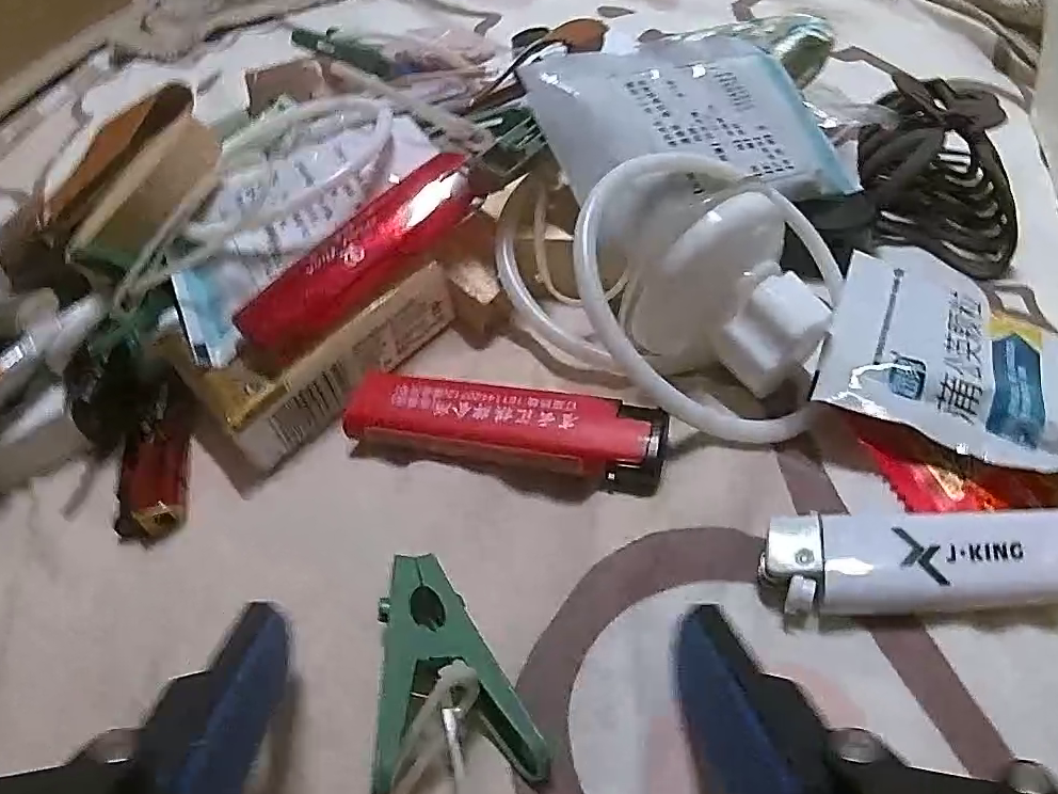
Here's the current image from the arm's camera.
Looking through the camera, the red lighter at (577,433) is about 0.145 metres away.
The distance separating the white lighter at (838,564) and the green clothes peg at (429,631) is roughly 0.081 metres.
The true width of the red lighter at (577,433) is 0.018 metres.
